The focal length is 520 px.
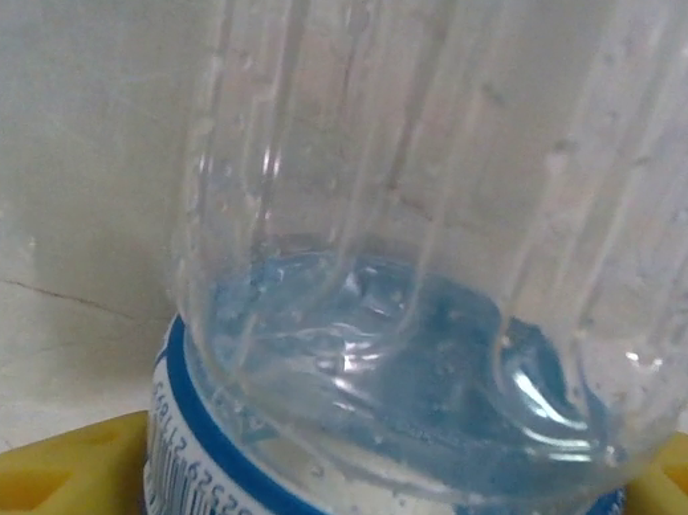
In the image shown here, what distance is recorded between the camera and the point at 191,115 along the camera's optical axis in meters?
0.083

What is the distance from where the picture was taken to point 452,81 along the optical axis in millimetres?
90

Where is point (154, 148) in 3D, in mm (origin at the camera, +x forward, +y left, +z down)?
(84, 31, -18)

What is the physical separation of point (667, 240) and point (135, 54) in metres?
0.117

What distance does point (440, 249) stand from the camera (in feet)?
0.344

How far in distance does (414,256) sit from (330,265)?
18mm

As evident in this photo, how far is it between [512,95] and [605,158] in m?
0.027

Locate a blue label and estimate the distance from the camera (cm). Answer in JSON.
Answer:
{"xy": [389, 321], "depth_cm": 8.8}

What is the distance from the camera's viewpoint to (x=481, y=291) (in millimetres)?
110

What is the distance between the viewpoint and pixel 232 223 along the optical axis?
92 millimetres

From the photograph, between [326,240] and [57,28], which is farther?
[326,240]

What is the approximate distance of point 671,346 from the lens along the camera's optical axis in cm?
13.4

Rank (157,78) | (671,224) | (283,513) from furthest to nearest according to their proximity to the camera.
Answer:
1. (671,224)
2. (157,78)
3. (283,513)

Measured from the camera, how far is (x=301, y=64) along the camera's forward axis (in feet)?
0.273

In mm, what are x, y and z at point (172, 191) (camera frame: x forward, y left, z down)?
(88, 29, -11)

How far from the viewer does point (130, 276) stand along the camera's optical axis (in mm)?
93

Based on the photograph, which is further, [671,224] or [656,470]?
[671,224]

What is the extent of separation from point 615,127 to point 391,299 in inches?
2.26
